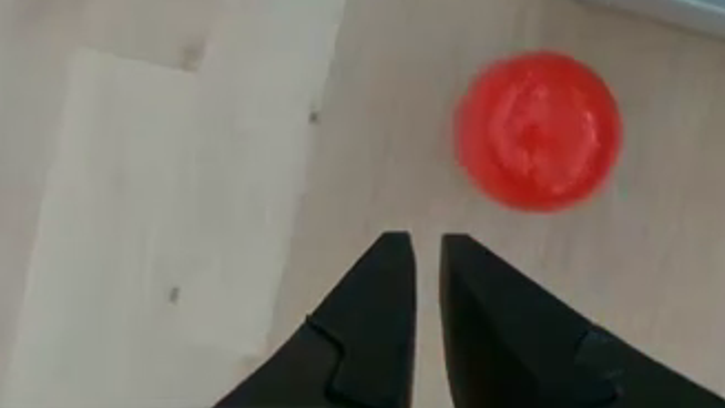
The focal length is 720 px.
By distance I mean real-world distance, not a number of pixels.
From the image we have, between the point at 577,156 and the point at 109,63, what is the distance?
0.17 metres

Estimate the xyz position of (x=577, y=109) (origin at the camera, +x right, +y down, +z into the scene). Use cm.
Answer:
(6.8, -3.0, 22.4)

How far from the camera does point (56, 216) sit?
265 mm

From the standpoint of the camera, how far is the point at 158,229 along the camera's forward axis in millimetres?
266

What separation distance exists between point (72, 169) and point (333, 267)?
0.336ft

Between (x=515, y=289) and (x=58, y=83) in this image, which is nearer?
(x=515, y=289)

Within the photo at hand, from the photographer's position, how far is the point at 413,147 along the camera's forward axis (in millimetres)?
262

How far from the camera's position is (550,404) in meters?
0.06

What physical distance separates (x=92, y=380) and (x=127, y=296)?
3.4 centimetres

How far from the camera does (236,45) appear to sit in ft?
0.85

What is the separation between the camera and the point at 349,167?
10.36 inches

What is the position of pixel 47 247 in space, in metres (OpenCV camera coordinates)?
(-0.116, 0.016, 0.266)

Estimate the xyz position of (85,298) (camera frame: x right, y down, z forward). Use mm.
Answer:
(-102, 34, 268)

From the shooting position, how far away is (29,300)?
26.8 centimetres

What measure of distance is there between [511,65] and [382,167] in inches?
2.45

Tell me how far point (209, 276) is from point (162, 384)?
1.74 inches

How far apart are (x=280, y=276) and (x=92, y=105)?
9.3 cm

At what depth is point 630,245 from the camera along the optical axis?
0.27 metres

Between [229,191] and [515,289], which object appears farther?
[229,191]

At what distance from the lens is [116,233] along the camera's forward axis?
0.27 m

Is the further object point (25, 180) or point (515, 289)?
point (25, 180)
